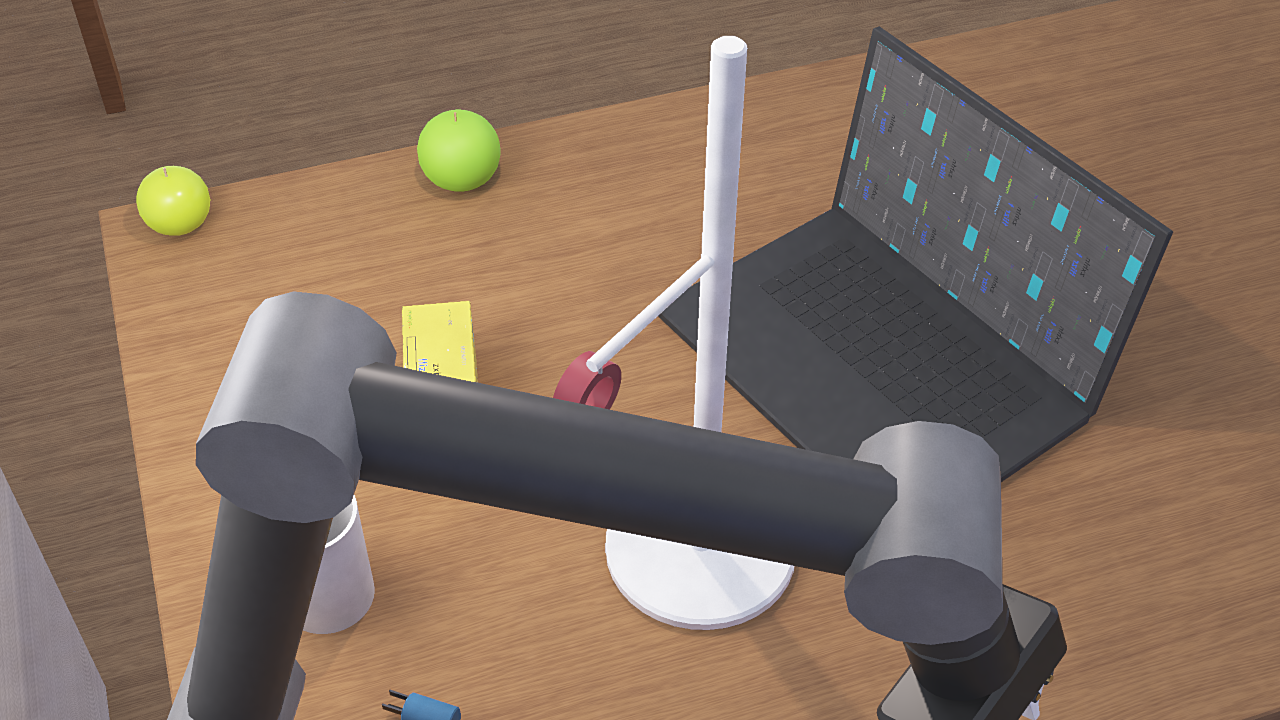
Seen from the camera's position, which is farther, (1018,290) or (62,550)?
(62,550)

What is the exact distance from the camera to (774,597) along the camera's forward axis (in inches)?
50.40

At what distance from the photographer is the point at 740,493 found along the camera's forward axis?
79.7cm

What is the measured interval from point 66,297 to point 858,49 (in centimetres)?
158.9

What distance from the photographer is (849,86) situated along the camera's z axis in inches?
68.59

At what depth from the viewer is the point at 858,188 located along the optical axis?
1.548 m

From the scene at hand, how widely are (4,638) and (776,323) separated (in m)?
0.863

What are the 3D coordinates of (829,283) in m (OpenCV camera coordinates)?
(0.183, -0.074, 1.520)

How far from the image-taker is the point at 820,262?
153.8 cm

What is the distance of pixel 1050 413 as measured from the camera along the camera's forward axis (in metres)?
1.411

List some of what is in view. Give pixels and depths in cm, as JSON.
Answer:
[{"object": "laptop", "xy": [939, 280], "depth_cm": 150.3}]

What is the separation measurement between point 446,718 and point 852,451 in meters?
0.429

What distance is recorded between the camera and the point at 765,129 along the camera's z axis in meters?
1.692

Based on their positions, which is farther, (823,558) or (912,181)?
(912,181)

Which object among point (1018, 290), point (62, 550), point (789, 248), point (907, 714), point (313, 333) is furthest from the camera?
point (62, 550)

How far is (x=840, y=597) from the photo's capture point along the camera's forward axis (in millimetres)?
1294

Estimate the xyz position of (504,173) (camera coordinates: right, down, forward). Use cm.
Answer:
(-14.1, -19.4, 164.3)

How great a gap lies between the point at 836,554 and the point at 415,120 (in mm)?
2349
